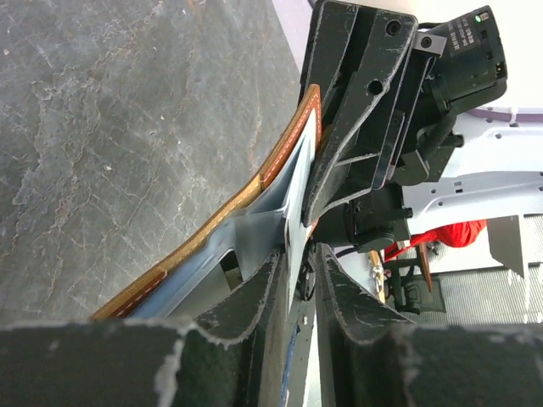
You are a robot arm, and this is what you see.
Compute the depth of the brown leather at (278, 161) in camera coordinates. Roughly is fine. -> approx. 15 centimeters
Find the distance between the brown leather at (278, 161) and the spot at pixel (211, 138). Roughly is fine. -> approx. 22 centimeters
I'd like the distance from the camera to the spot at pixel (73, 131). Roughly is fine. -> approx. 22 centimeters
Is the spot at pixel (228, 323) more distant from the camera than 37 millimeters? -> yep
